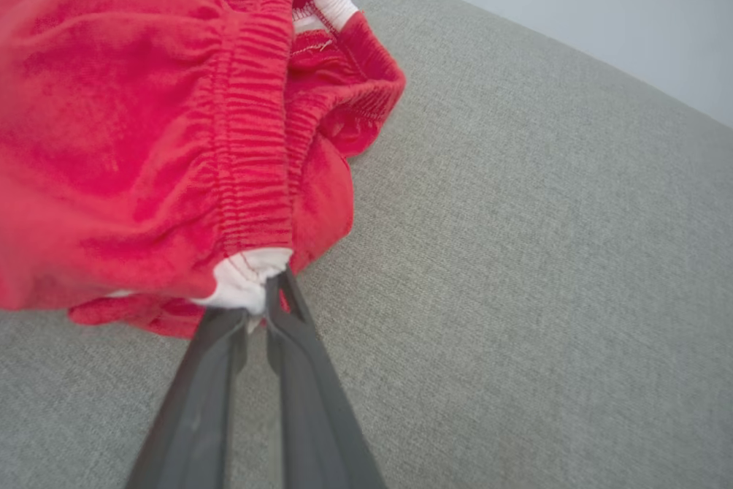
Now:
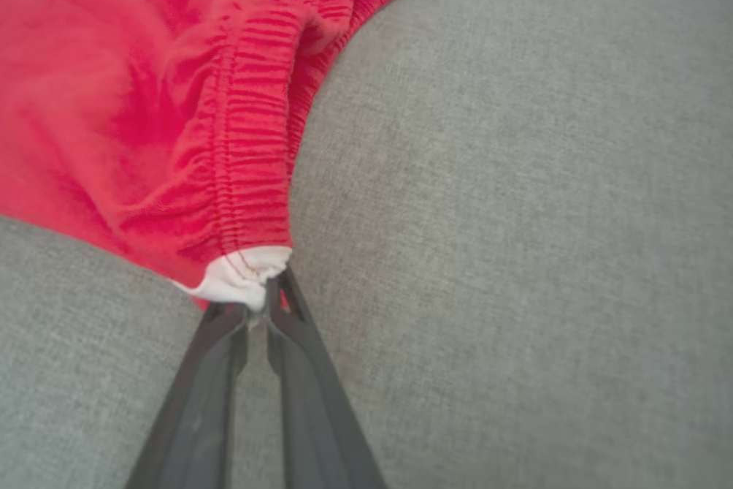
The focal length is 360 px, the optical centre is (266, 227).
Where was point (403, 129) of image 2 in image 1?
[581, 215]
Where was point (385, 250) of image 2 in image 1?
[577, 302]
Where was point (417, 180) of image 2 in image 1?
[595, 255]
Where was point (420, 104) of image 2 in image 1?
[591, 199]
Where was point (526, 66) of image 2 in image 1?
[657, 188]
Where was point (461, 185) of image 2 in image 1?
[625, 266]
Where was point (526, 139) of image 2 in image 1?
[664, 243]
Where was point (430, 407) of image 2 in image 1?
[614, 426]
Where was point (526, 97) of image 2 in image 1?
[660, 211]
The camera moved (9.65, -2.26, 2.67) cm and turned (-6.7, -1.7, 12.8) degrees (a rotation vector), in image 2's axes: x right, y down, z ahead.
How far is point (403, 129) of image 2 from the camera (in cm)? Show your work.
Same point in image 1: (581, 215)
Lens distortion: too large to triangulate
Depth ≈ 13.0 cm
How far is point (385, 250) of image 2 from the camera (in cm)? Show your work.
Same point in image 1: (577, 302)
Lens distortion: too large to triangulate
Depth ≈ 11.4 cm
